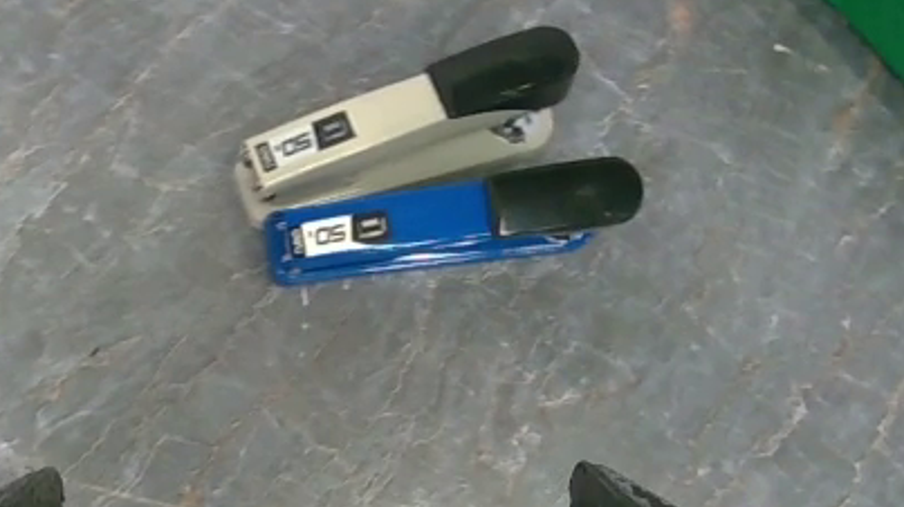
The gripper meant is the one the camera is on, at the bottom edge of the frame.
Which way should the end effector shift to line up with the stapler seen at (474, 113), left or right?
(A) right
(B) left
A
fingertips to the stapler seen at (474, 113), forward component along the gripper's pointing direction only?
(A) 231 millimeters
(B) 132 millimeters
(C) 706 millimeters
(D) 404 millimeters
A
